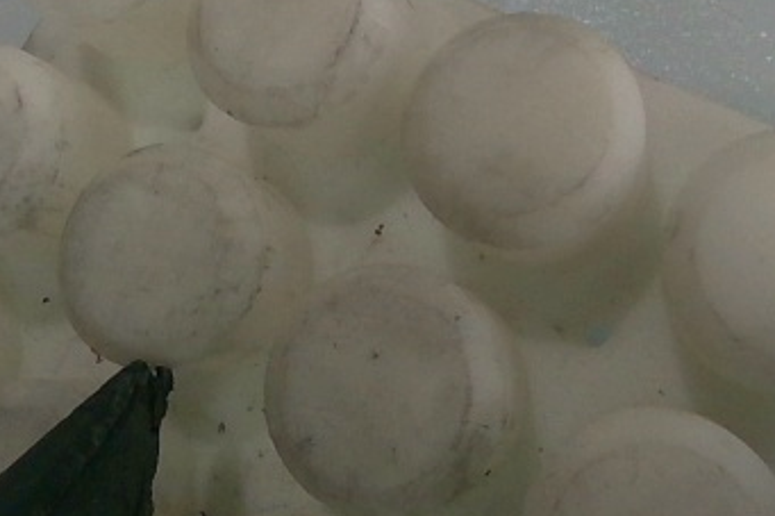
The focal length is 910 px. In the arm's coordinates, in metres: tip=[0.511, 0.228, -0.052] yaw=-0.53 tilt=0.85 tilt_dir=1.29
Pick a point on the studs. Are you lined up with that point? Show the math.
Studs: at (526, 132)
Spot straight below the gripper: (490, 370)
Offset right in the picture ≈ 0.006 m
Offset up in the picture ≈ 0.024 m
Picture right, in the arm's axes = (cos(yaw), sin(yaw)) = (cos(-0.53), sin(-0.53)) = (0.863, -0.506)
Picture up, in the arm's axes = (-sin(yaw), cos(yaw)) = (0.506, 0.863)
Move = offset right × picture right + offset up × picture up = 0.006 × (0.863, -0.506) + 0.024 × (0.506, 0.863) = (0.017, 0.018) m
Goal = tip + move = (0.511, 0.228) + (0.017, 0.018) = (0.528, 0.246) m
Length of the move = √(0.017² + 0.018²) = 0.025 m
Lined up (within 0.02 m)? 0.025 ≥ 0.02, so no
